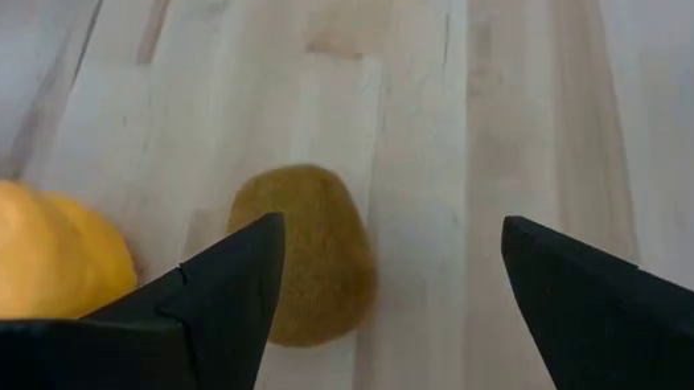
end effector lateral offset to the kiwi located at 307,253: left by 1.1 in
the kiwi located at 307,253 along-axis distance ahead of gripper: 1.4 in
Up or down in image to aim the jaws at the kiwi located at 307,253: down
